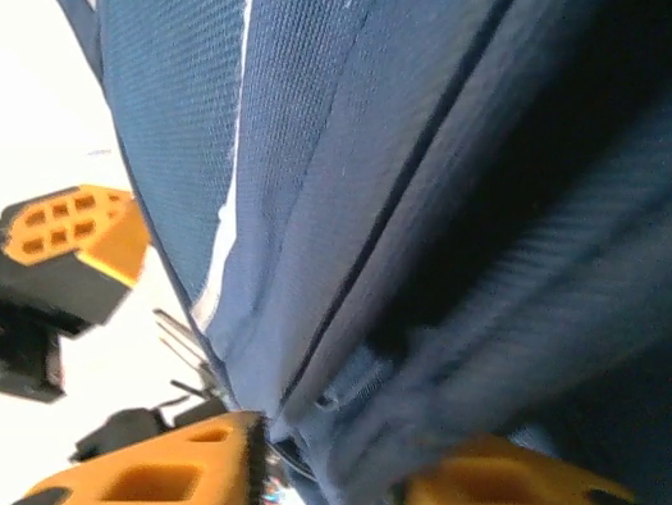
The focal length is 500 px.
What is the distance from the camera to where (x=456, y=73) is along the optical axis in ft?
0.166

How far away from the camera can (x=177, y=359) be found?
0.741 m

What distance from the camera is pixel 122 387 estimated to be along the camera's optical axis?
2.606ft

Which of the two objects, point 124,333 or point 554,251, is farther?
point 124,333

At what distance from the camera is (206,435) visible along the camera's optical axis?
80 mm

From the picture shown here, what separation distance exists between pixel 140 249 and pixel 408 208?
0.193 meters

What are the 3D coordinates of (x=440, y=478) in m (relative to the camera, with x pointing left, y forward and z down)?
(-0.014, 0.068, 0.031)

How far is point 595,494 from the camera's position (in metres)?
0.063

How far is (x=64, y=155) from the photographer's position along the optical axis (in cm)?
70.1

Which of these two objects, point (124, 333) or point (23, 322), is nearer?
point (23, 322)

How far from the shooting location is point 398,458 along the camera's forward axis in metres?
0.071

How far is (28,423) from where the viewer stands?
2.367ft

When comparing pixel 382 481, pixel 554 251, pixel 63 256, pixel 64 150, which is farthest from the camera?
pixel 64 150

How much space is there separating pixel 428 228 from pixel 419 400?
0.078 ft

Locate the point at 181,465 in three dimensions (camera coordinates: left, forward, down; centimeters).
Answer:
(2.2, 7.1, 3.1)

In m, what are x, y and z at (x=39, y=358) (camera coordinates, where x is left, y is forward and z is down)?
(0.139, 0.229, 0.049)

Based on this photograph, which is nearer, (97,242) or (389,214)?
(389,214)

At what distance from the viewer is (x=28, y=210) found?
0.783ft

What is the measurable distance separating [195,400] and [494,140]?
0.666 metres

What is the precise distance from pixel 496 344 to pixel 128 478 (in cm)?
5.3

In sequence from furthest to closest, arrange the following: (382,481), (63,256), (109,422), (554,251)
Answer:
(109,422), (63,256), (382,481), (554,251)

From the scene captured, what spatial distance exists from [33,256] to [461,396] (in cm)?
21.7

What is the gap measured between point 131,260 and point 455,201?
0.643 ft
